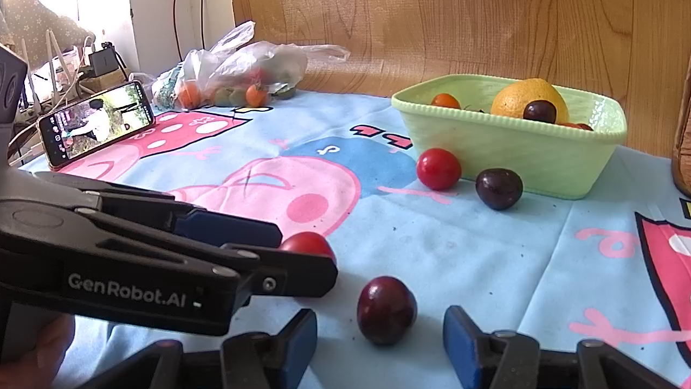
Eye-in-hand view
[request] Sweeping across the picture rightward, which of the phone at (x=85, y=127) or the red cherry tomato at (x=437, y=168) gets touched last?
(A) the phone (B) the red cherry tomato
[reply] B
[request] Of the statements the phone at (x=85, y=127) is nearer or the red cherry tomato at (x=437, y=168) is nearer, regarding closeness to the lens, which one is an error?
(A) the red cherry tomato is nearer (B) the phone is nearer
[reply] B
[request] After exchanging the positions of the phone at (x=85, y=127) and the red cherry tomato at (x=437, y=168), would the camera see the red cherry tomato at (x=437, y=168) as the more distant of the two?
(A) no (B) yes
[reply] B
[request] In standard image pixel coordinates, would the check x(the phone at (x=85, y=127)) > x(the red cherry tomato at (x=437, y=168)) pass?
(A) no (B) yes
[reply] A
